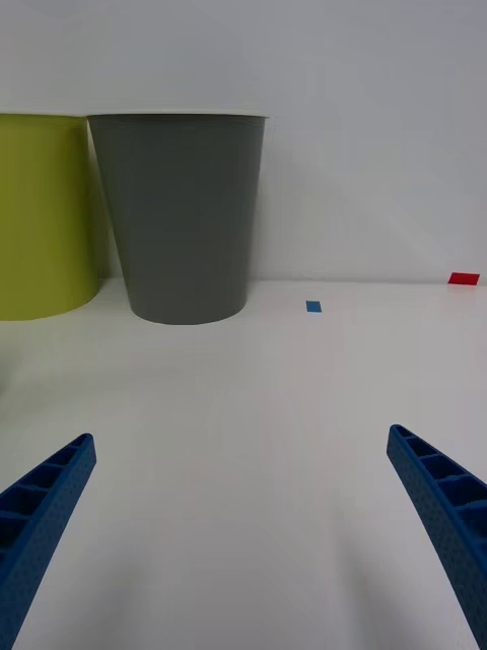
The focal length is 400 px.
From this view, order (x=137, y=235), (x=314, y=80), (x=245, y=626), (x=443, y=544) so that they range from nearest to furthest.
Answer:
(x=443, y=544), (x=245, y=626), (x=137, y=235), (x=314, y=80)

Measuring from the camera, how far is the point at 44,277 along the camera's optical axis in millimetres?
519

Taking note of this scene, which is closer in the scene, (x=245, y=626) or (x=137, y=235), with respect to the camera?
(x=245, y=626)

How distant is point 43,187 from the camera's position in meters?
0.47

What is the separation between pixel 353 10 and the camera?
467 millimetres

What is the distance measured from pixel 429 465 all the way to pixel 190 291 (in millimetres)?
382

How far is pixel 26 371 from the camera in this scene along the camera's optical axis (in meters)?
0.41

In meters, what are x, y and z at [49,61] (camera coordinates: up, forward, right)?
(0.363, 0.536, -0.259)

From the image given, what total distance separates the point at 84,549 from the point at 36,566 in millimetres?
145

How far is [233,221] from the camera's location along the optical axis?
1.476 feet

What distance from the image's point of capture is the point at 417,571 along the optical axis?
0.20 m

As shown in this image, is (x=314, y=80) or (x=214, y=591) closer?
(x=214, y=591)

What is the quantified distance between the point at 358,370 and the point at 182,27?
1.556 ft

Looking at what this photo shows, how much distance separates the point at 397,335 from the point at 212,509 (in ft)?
0.99

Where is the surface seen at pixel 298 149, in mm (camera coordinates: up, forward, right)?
(245, 546, 82)

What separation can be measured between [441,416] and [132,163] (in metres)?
0.37

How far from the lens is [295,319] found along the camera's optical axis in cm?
50.5

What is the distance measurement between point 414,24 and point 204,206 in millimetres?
337

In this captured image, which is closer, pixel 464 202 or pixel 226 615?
pixel 226 615

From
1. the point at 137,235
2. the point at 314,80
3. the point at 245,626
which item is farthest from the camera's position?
the point at 314,80

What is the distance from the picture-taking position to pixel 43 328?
50.8 cm

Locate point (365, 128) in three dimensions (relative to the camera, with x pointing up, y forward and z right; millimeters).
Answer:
(264, 524, 167)

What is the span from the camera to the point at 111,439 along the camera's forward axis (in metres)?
0.32
